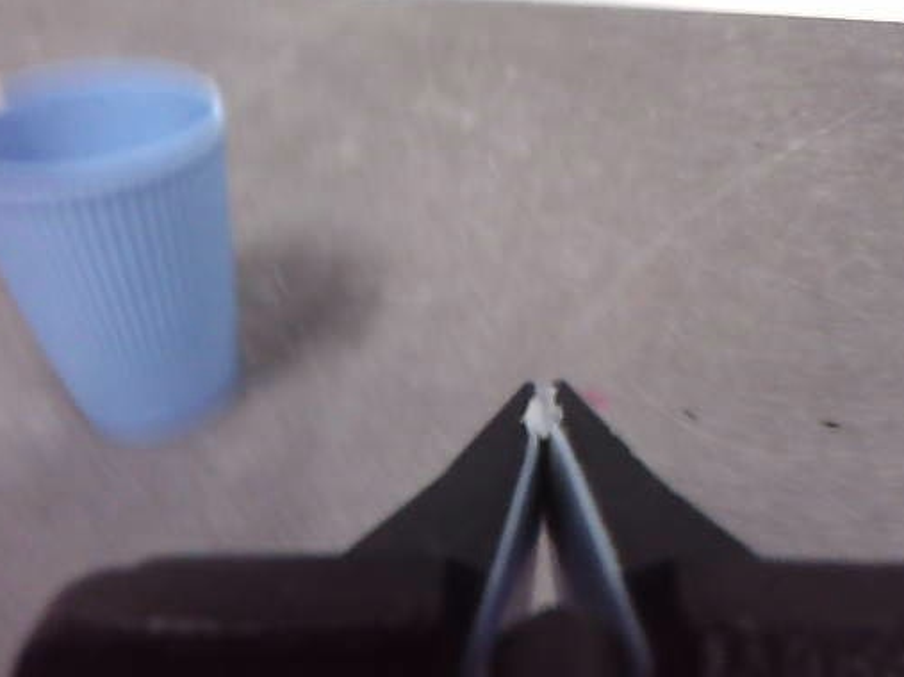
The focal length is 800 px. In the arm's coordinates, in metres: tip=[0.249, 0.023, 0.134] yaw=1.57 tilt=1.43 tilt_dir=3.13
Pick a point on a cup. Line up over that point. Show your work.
Cup: pixel (109, 252)
Spot straight below the gripper: below the picture
Offset right in the picture ≈ -0.125 m
Offset up in the picture ≈ 0.102 m
Picture right, in the arm's axes = (cos(yaw), sin(yaw)) = (cos(1.57), sin(1.57)) = (0.001, 1.000)
Picture up, in the arm's axes = (-sin(yaw), cos(yaw)) = (-1.000, 0.001)
Move = offset right · picture right + offset up · picture up = -0.125 · (0.001, 1.000) + 0.102 · (-1.000, 0.001) = (-0.102, -0.125) m
Goal = tip + move = (0.249, 0.023) + (-0.102, -0.125) = (0.147, -0.102) m
Distance to move = √((-0.102)² + (-0.125)²) = 0.161 m
Already lined up (within 0.02 m)? 0.161 ≥ 0.02, so no
